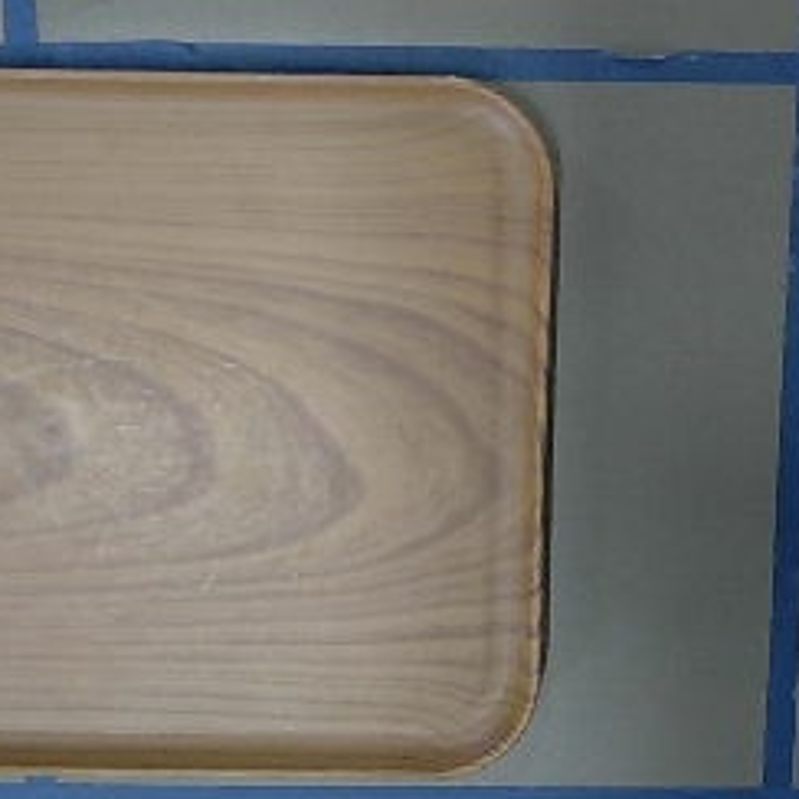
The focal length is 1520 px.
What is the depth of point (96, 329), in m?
0.48
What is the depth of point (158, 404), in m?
0.48
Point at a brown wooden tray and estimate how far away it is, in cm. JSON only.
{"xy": [14, 417], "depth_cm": 48.0}
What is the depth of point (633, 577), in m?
0.49
